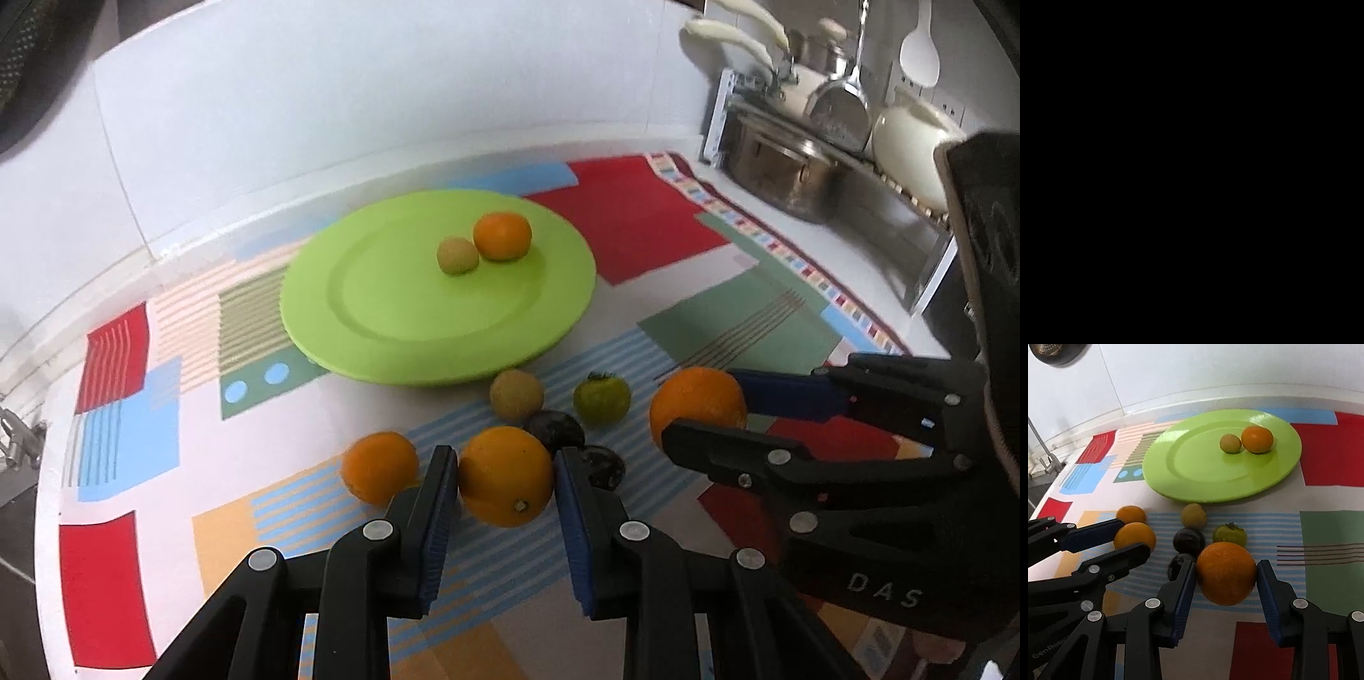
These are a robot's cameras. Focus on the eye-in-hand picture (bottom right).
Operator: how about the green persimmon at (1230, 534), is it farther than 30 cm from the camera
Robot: Nope.
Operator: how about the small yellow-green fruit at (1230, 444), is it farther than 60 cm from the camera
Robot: Nope.
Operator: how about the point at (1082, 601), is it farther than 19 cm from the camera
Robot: Nope.
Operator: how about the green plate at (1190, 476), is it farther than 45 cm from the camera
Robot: Nope.
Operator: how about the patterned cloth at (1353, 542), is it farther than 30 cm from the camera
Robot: Nope.
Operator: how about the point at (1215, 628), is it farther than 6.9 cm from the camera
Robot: Yep.
